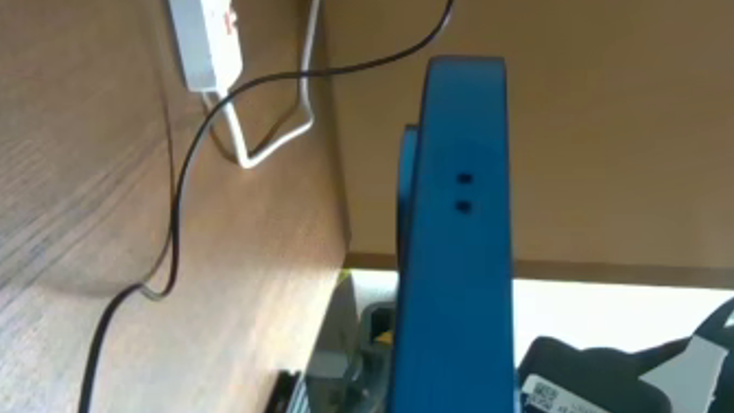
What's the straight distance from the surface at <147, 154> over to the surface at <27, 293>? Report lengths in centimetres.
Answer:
That's roughly 13.9 cm.
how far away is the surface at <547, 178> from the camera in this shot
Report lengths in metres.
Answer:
I'd estimate 0.939 m.
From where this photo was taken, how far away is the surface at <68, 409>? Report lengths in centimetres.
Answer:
Maybe 41.3 cm.
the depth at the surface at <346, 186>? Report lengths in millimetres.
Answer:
Approximately 1038 mm.
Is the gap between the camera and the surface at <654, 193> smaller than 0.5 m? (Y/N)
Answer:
N
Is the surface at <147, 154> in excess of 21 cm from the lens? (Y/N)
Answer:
Y
